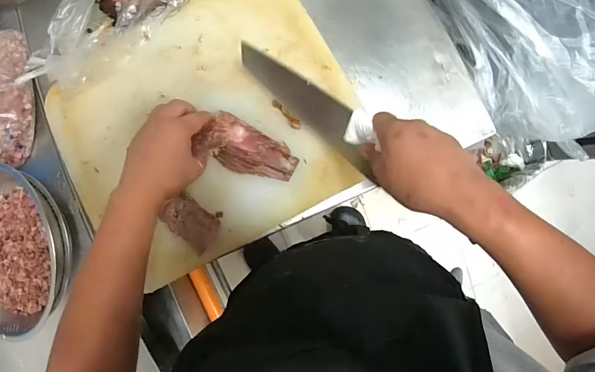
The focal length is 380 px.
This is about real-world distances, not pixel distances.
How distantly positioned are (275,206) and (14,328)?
423mm

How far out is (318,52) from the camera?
1.538 ft

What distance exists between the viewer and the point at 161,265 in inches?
18.42

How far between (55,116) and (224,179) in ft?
0.908

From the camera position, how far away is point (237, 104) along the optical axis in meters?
0.472

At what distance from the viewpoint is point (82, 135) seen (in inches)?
18.39

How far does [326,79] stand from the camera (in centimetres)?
47.0

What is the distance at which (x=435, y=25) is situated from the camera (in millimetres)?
495

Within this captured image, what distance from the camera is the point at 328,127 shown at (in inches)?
17.65

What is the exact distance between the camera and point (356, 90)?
0.498 meters

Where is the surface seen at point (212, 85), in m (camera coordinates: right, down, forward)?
(-0.106, -0.131, 0.472)

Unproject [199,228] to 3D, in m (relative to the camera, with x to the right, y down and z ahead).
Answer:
(-0.120, 0.051, 0.456)

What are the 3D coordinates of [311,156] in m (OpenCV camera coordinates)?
(0.017, -0.036, 0.467)

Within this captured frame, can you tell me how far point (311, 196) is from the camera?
0.472 m

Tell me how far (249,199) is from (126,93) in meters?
0.224

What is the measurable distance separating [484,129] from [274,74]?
30.5 cm
